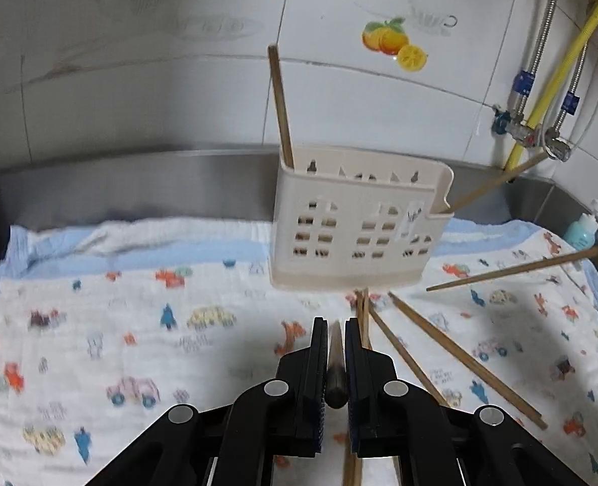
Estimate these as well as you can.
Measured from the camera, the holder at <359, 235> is 307 mm away.
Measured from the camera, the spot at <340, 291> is 351 mm away.
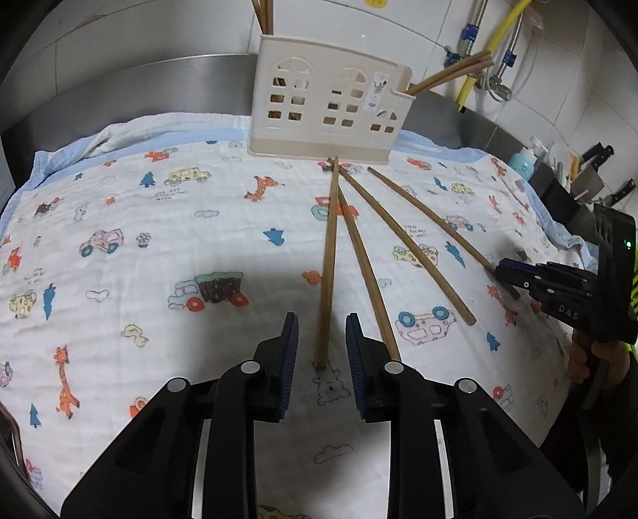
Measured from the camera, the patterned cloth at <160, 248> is 158 mm away.
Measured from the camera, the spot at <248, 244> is 180 mm away.
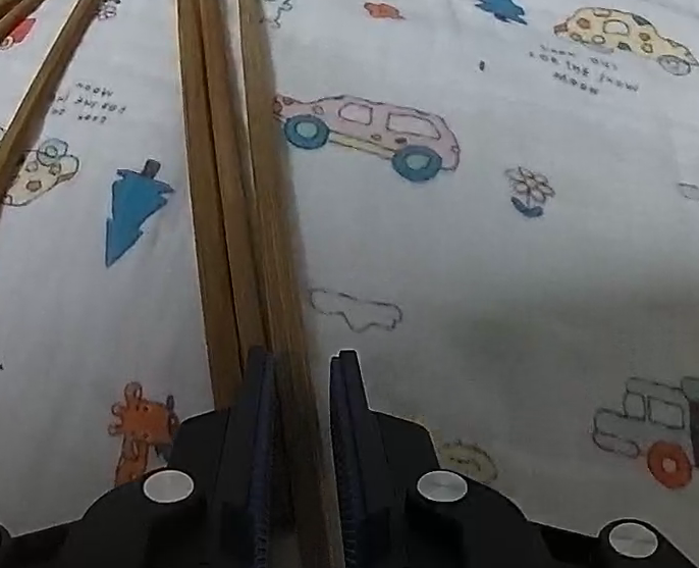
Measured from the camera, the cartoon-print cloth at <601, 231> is 159 mm away.
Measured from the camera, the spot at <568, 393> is 137 mm away.
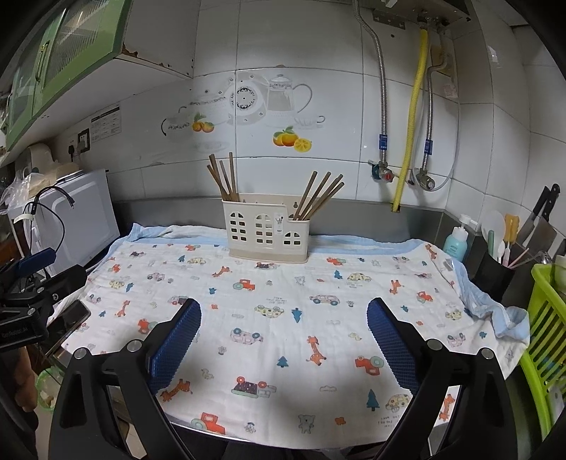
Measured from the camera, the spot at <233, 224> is 491 mm away.
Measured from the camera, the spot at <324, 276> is 464 mm away.
